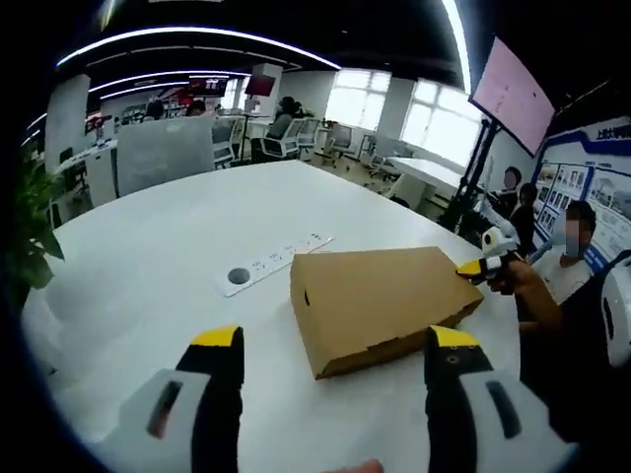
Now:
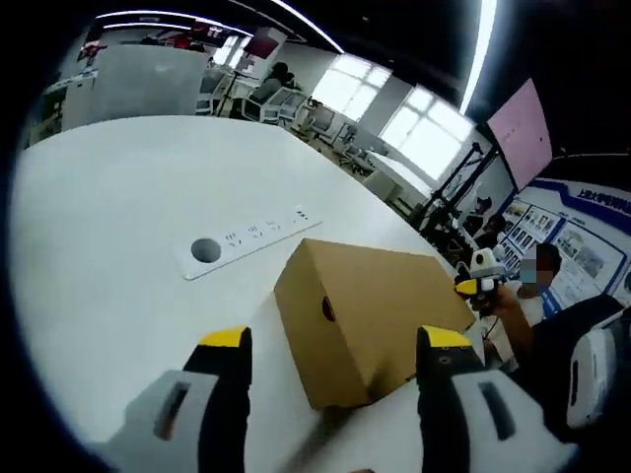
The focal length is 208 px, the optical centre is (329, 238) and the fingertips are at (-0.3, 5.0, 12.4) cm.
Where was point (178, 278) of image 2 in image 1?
[219, 297]
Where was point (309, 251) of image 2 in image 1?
[300, 265]
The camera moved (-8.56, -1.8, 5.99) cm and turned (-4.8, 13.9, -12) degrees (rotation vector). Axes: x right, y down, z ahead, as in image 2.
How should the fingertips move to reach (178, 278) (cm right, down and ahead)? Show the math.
Match in image 1: (219, 297)
Lens distortion: too large to triangulate
Depth: about 17.5 cm
Right of the camera: about -16.0 cm
Down from the camera: about 4.2 cm
Offset = (right, down, depth) - fingertips = (-16.0, 4.2, 17.5) - (-0.3, 5.0, 12.4) = (-15.7, -0.8, 5.1) cm
Between the fingers? no
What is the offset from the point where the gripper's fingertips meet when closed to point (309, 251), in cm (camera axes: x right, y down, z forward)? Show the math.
Match in image 1: (300, 265)
Lens distortion: small
With the camera's turn undone = (300, 265) rotated by (4.8, -13.9, 12) degrees = (243, 236)
Disparity in x = 243 - 309 = -66 px
Pixels from centre = 243 - 329 = -86 px
Depth = (focal length * move right - pixels from centre * move ahead) / disparity = (208 * (-8.56) - (-86) * 5.99) / (-66) = (-1780.48 - (-515.14)) / (-66) = -1265.34 / (-66) = 19.2 cm
Right of the camera = (x - centre x) * depth / focal length = (309 - 329) * 19.2 / 208 = -1.8 cm
Down from the camera = (y - centre y) * depth / focal length = (251 - 238) * 19.2 / 208 = 1.2 cm
Offset = (right, down, depth) - fingertips = (-1.8, 1.2, 19.2) - (-0.3, 5.0, 12.4) = (-1.5, -3.8, 6.8) cm
Between the fingers? no
